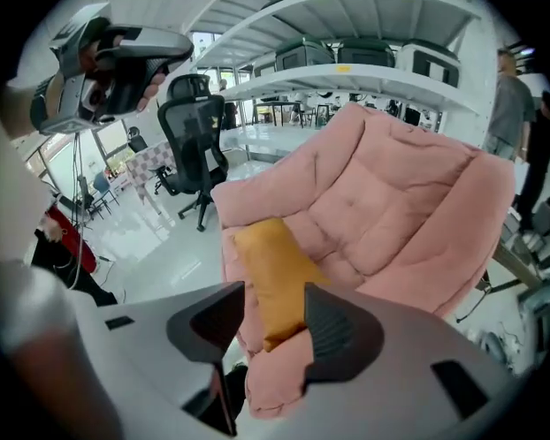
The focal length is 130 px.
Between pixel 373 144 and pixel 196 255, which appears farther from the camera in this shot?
pixel 196 255

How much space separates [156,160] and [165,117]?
957 mm

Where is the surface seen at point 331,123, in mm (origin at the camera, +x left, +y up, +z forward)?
(-228, 389, 448)

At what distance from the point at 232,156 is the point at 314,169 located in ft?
4.94

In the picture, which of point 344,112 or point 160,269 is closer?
point 344,112

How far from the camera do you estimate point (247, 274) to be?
0.38 metres

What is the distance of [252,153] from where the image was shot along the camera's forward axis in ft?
5.48

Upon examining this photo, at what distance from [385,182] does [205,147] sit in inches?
43.38

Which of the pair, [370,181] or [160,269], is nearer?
[370,181]

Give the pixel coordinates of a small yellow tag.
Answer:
[345,69]

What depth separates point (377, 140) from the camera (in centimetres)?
35.2

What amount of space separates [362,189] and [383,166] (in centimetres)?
10.4

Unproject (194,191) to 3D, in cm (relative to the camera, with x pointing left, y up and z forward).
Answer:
(64.5, 23.0, 95.9)

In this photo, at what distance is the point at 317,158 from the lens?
484mm

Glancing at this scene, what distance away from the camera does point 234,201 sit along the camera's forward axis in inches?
18.37

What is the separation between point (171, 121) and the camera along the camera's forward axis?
57.1cm

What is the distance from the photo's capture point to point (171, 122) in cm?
57.4

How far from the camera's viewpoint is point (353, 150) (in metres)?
0.44
